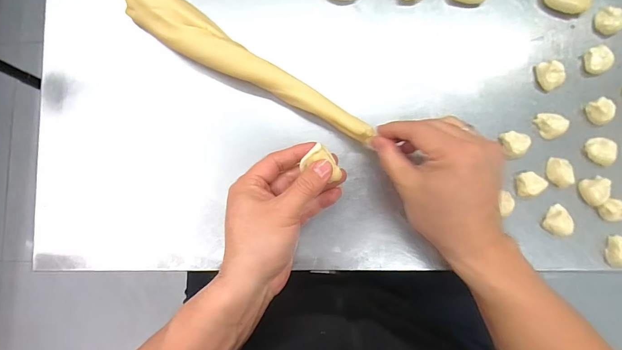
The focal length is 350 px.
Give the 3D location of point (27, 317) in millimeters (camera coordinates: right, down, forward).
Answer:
(-941, 472, 1071)

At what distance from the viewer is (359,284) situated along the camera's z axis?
0.439m

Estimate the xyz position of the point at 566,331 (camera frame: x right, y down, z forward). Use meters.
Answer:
(0.196, 0.121, 0.286)

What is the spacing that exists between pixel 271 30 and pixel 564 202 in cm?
35.9

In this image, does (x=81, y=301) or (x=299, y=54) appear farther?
(x=81, y=301)

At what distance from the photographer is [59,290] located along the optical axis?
1.100 metres

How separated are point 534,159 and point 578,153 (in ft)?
0.142

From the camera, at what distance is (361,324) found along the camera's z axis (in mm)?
296

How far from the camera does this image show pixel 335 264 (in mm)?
365

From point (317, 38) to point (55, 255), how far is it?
37.6 centimetres

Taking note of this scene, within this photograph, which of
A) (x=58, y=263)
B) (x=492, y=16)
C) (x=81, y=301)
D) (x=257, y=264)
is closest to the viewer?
(x=257, y=264)

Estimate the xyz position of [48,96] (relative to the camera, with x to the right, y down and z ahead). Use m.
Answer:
(-0.298, -0.089, 0.369)

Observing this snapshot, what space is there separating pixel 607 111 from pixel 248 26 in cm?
38.2

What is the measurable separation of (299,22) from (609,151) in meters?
0.348

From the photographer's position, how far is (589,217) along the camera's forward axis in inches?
14.93

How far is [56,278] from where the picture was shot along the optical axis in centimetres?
109.6

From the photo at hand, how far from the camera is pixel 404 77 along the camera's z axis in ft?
1.280

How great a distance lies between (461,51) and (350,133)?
159 mm

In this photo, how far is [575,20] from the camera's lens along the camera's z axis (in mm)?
404

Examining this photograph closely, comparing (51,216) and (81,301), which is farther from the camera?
(81,301)

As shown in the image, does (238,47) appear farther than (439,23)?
No

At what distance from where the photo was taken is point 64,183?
1.226 ft

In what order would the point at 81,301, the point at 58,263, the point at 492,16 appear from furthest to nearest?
the point at 81,301
the point at 492,16
the point at 58,263
